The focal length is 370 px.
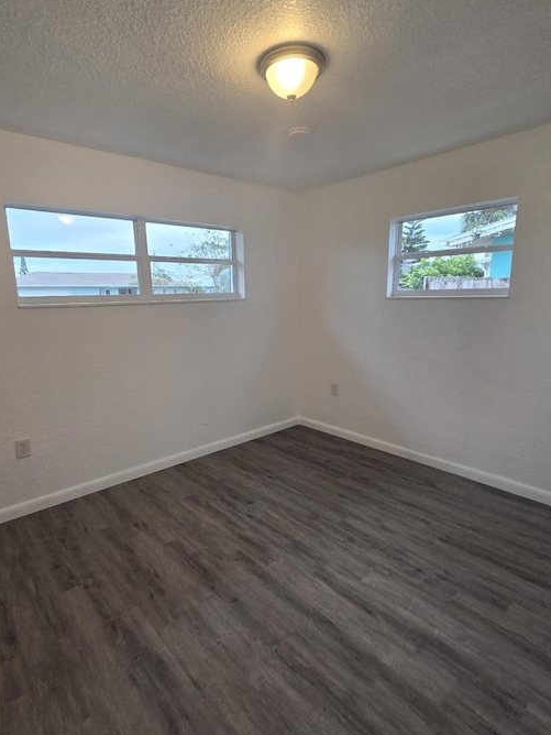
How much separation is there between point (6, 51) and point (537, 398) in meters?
3.50

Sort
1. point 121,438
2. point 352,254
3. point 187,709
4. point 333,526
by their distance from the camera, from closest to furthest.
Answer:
point 187,709 → point 333,526 → point 121,438 → point 352,254

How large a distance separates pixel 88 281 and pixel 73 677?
7.49ft

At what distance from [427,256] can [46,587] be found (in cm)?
342

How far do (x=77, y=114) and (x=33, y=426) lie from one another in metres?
1.94

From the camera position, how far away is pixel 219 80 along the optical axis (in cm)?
180

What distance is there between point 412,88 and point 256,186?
6.08 feet

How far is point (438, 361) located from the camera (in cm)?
312

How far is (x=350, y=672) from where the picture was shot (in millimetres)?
1467

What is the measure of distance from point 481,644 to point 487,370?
1.82 m

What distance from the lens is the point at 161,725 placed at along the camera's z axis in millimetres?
1245

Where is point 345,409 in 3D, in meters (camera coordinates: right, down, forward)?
(0.69, 0.43, 3.86)

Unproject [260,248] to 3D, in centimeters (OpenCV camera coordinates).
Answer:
(-17, -117, 365)

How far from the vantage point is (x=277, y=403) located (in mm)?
4083

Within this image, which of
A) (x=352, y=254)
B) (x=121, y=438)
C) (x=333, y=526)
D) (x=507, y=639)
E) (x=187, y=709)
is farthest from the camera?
(x=352, y=254)

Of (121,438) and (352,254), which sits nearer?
(121,438)

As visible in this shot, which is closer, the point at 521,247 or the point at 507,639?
the point at 507,639

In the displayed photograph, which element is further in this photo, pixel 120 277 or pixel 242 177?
pixel 242 177

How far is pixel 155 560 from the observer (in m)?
2.04

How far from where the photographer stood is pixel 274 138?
8.17 feet

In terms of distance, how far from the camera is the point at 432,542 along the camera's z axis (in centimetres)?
227

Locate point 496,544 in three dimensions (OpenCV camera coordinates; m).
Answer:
(1.27, 1.03, 2.27)

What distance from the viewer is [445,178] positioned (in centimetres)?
289
